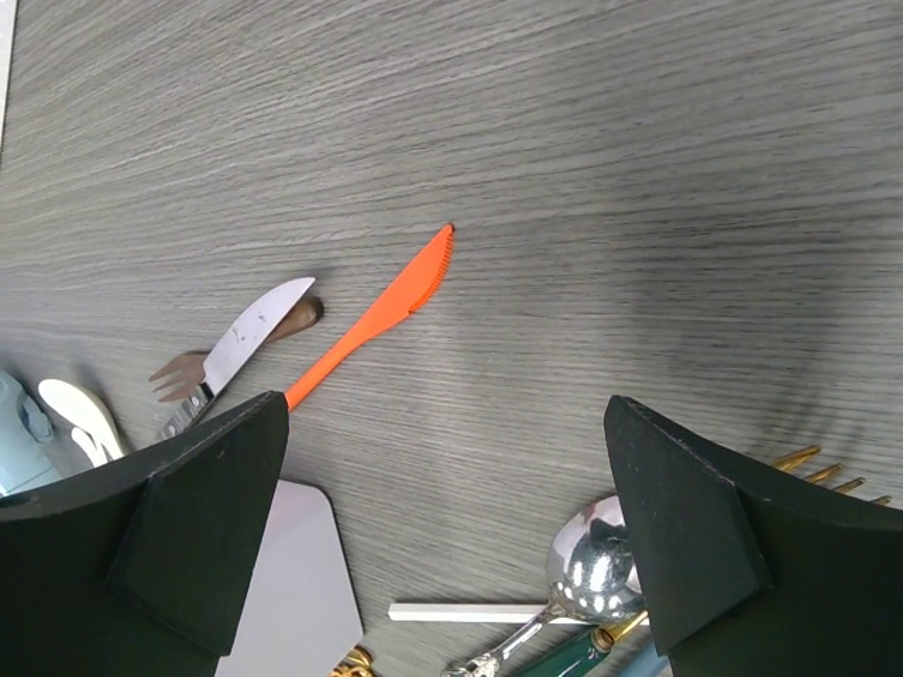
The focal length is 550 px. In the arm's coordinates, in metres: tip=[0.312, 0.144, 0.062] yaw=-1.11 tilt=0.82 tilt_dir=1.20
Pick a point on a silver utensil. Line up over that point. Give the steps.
Silver utensil: pixel (590, 571)
Spot straight below the gripper: (527, 358)
Error right in the image: about 0.031 m
Error up in the image: about -0.068 m
Image right, in the arm's axes = (cos(yaw), sin(yaw)) = (cos(-1.11), sin(-1.11)) = (0.445, -0.896)
Image up, in the arm's axes = (-sin(yaw), cos(yaw)) = (0.896, 0.445)
Move = error right * image right + error up * image up = 0.031 * (0.445, -0.896) + (-0.068) * (0.896, 0.445) = (-0.047, -0.058) m
New position = tip + move = (0.312, 0.144) + (-0.047, -0.058) = (0.265, 0.086) m
Distance to move = sqrt((-0.047)^2 + (-0.058)^2) = 0.075 m
Lined up to begin with (within 0.02 m)? 0.075 >= 0.02, so no
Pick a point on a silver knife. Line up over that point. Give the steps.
Silver knife: pixel (264, 313)
Spot straight below the gripper: (527, 358)
Error right in the image: about -0.122 m
Error up in the image: about -0.001 m
Image right, in the arm's axes = (cos(yaw), sin(yaw)) = (cos(-1.11), sin(-1.11)) = (0.445, -0.896)
Image up, in the arm's axes = (-sin(yaw), cos(yaw)) = (0.896, 0.445)
Move = error right * image right + error up * image up = -0.122 * (0.445, -0.896) + (-0.001) * (0.896, 0.445) = (-0.055, 0.109) m
New position = tip + move = (0.312, 0.144) + (-0.055, 0.109) = (0.257, 0.253) m
Distance to move = sqrt((-0.055)^2 + 0.109^2) = 0.122 m
Lined up to begin with (within 0.02 m)? 0.122 >= 0.02, so no
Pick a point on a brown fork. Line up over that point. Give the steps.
Brown fork: pixel (184, 370)
Spot straight below the gripper: (527, 358)
Error right in the image: about -0.214 m
Error up in the image: about -0.051 m
Image right, in the arm's axes = (cos(yaw), sin(yaw)) = (cos(-1.11), sin(-1.11)) = (0.445, -0.896)
Image up, in the arm's axes = (-sin(yaw), cos(yaw)) = (0.896, 0.445)
Move = error right * image right + error up * image up = -0.214 * (0.445, -0.896) + (-0.051) * (0.896, 0.445) = (-0.141, 0.169) m
New position = tip + move = (0.312, 0.144) + (-0.141, 0.169) = (0.171, 0.313) m
Distance to move = sqrt((-0.141)^2 + 0.169^2) = 0.220 m
Lined up to begin with (within 0.02 m)? 0.220 >= 0.02, so no
